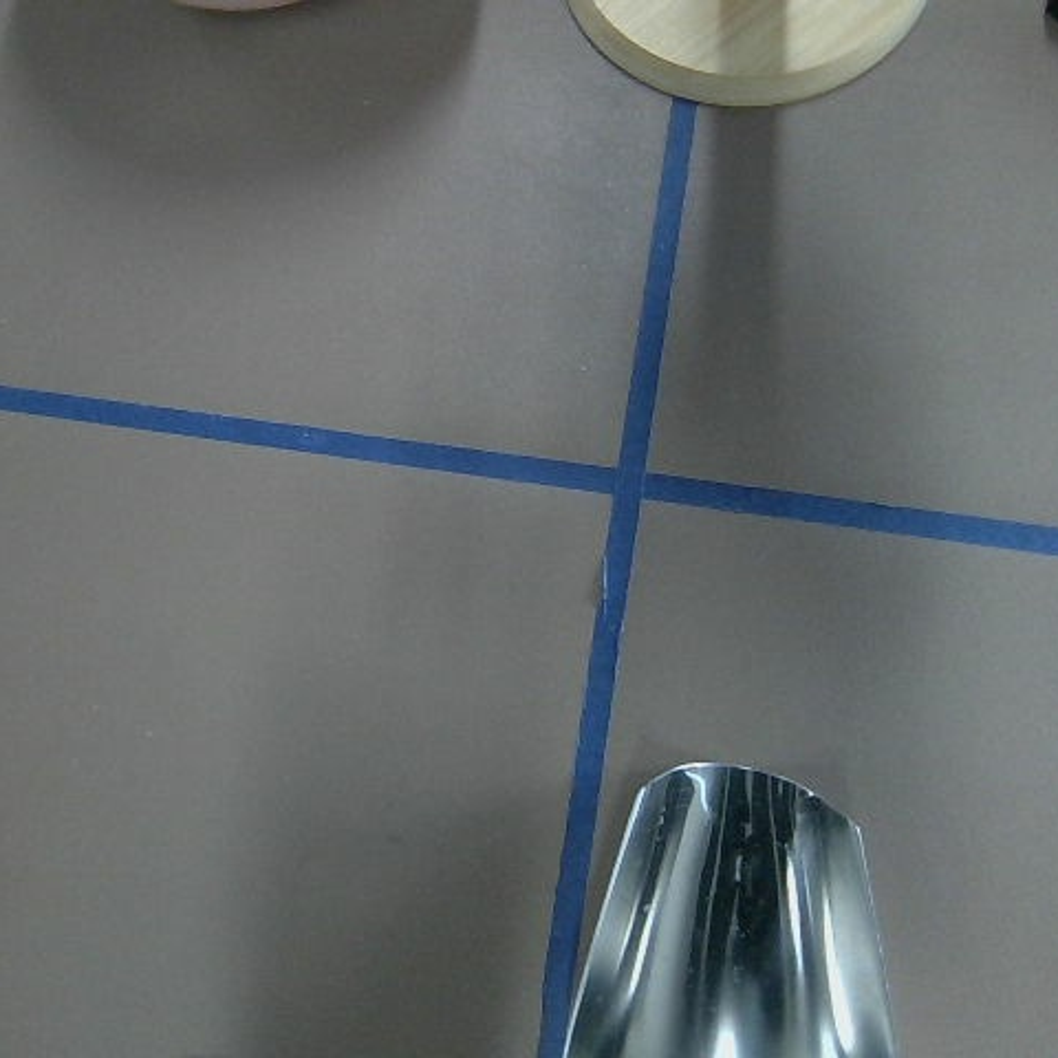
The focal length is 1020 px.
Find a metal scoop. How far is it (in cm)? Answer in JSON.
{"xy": [732, 948], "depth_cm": 32.5}
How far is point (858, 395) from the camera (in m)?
0.376
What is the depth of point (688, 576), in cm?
36.8
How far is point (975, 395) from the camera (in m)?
0.372
